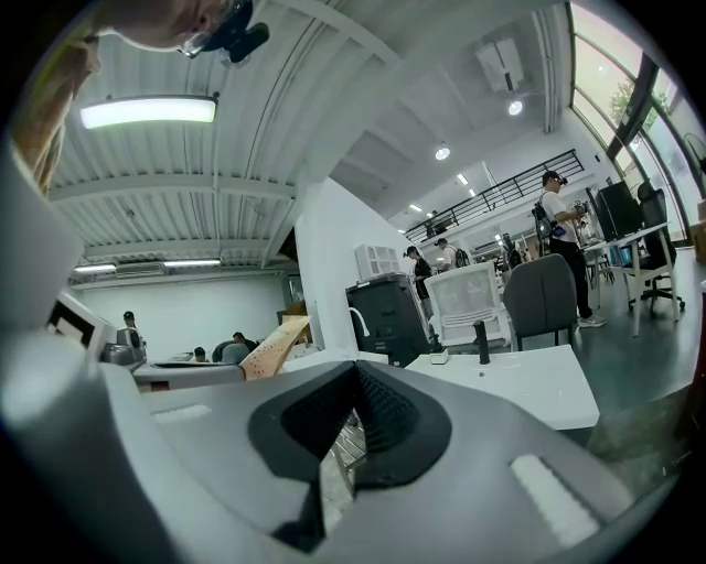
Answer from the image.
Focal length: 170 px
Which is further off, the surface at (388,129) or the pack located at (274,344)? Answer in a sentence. Of the surface at (388,129) and the pack located at (274,344), the one with the larger depth is the surface at (388,129).
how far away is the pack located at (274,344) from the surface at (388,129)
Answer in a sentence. Measured in 3D, the distance from the surface at (388,129) to the pack located at (274,344) is 19.8 ft.
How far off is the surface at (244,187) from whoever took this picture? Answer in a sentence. In camera coordinates, the surface at (244,187) has a depth of 5.5 ft.
